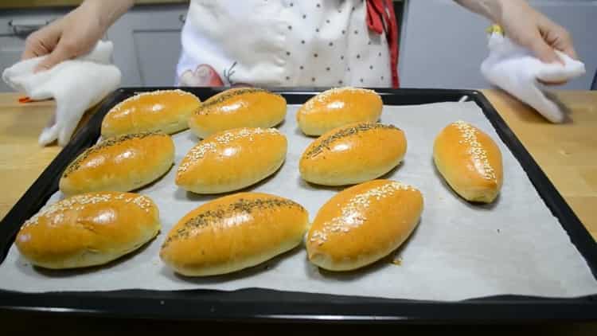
The physical length of the golden brown bun located at (233, 234) comes to roughly 132 mm.
Between the white kitchen towel located at (527, 74) and the golden brown bun located at (233, 234), the more distant from the lens is the white kitchen towel.
From the image, the width of the golden brown bun located at (233, 234) is estimated at 63 mm.
